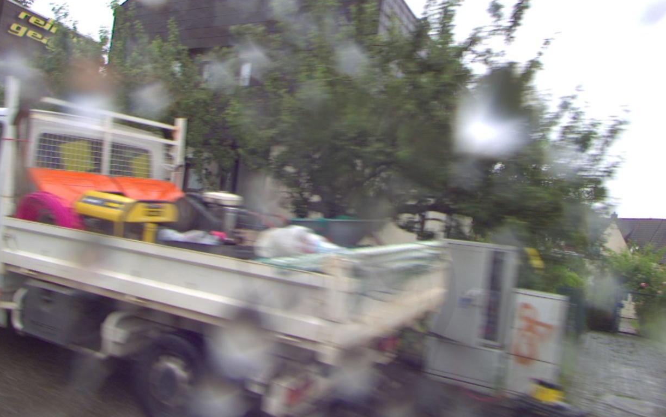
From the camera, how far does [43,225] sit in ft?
13.7

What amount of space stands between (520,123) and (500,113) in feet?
1.90

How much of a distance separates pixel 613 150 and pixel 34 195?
5372 millimetres

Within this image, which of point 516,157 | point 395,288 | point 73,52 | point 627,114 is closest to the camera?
point 395,288

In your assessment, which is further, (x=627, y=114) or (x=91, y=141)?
(x=627, y=114)

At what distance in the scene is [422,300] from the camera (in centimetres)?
406

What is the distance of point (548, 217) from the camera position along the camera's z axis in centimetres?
683

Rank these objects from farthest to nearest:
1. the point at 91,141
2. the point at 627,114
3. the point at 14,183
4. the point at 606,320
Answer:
the point at 606,320
the point at 627,114
the point at 91,141
the point at 14,183

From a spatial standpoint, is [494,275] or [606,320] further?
[606,320]

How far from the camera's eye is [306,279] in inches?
119

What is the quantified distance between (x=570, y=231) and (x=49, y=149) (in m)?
5.10

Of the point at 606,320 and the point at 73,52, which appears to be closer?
the point at 73,52

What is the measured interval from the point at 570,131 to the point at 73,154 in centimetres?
536

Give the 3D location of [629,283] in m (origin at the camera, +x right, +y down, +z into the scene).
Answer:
(12.31, 3.01, 22.85)

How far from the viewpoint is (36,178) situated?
4.42 m

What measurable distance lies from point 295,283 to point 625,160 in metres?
4.28

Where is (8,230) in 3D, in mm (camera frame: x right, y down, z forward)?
(-2651, 170, 4293)

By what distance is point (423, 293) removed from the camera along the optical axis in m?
4.07

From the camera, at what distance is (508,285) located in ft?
18.3

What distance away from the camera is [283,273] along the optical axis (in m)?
3.06

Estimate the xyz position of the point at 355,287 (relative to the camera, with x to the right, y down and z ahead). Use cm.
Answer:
(12, 41, 288)

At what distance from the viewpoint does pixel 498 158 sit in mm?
5682

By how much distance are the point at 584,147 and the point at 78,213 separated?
4613 mm
